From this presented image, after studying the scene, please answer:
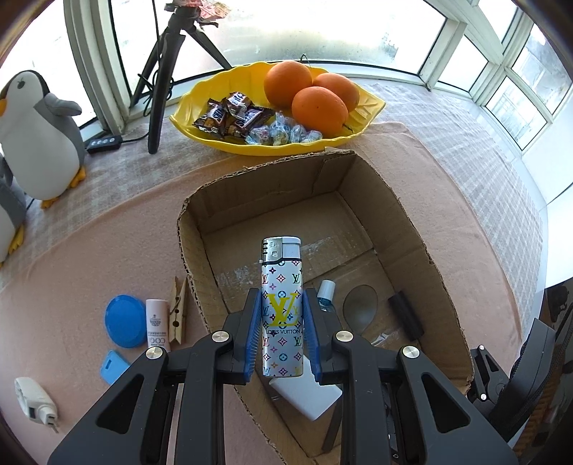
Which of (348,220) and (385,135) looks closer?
(348,220)

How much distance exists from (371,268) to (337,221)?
2.31 inches

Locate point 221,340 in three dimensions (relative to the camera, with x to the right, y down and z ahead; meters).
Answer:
(-0.023, 0.039, 0.075)

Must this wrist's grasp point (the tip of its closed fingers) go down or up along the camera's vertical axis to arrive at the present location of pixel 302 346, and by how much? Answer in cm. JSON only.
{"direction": "down", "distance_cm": 2.3}

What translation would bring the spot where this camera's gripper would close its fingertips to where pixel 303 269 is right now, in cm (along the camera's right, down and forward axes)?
(1.9, -0.7, 6.4)

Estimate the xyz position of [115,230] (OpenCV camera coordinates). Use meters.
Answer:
(-0.182, -0.008, 0.190)

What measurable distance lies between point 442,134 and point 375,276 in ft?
1.422

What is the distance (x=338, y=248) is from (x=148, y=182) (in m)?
0.227

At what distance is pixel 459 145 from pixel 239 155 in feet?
1.694

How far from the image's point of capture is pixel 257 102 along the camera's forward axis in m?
0.293

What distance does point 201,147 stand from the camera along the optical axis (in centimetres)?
25.2

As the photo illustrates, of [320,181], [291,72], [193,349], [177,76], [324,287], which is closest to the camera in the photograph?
[193,349]

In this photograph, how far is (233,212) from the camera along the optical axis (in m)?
0.193

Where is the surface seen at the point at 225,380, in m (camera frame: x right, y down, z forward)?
(-0.020, 0.052, 0.066)

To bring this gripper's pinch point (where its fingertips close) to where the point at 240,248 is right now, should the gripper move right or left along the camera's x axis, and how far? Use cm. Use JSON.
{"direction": "left", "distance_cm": 3.8}

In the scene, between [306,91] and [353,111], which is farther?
[353,111]

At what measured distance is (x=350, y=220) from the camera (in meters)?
0.221

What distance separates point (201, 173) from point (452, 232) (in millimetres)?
343

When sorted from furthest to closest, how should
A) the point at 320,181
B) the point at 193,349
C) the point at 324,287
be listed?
the point at 320,181
the point at 324,287
the point at 193,349

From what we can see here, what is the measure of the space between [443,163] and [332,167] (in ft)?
0.960

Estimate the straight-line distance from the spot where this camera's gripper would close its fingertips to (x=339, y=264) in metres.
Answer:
0.088

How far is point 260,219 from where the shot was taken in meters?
0.209

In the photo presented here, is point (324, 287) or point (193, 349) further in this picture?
point (324, 287)

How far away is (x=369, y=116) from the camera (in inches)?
10.79

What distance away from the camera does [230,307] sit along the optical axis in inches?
6.72

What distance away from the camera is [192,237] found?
0.528ft

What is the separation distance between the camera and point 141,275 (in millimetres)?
178
